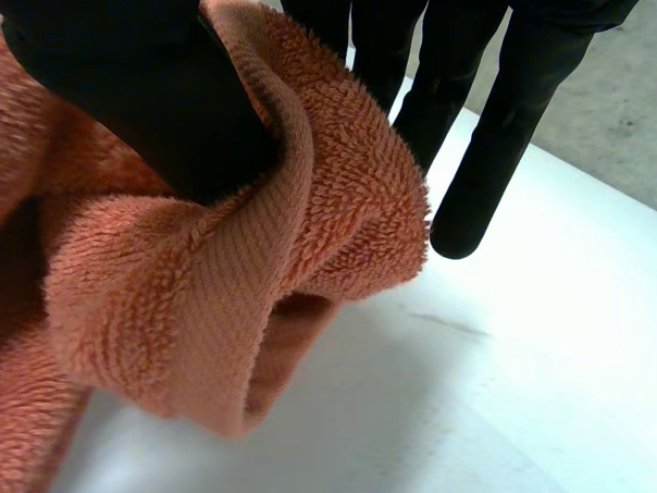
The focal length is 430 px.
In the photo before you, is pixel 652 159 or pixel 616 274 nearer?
pixel 616 274

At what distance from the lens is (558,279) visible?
28.8 cm

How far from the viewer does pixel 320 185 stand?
93mm

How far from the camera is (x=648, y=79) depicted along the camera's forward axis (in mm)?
528

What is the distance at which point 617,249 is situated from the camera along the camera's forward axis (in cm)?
37.2

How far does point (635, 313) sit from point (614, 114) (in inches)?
15.36

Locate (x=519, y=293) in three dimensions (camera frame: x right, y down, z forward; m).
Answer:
(0.114, 0.028, 0.256)

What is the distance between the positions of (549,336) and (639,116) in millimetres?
470

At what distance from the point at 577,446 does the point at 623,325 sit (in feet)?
0.420

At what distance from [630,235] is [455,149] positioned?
19.1cm

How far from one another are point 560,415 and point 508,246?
13.9 centimetres

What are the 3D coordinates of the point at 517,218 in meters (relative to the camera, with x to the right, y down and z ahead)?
(0.154, -0.023, 0.350)

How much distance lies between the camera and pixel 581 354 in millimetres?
227

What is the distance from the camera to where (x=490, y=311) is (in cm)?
23.0

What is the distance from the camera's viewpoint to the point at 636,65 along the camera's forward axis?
0.532 m

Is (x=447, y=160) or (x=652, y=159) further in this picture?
(x=652, y=159)

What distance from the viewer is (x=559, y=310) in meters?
0.255

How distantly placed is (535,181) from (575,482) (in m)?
0.366

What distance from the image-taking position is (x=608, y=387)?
0.695ft

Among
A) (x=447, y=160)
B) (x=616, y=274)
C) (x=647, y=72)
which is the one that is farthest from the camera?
(x=647, y=72)

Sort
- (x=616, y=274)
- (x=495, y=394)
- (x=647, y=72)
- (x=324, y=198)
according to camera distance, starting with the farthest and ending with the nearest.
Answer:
(x=647, y=72)
(x=616, y=274)
(x=495, y=394)
(x=324, y=198)

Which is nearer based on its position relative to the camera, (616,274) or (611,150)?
(616,274)

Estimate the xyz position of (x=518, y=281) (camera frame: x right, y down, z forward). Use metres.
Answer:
(0.118, 0.022, 0.266)
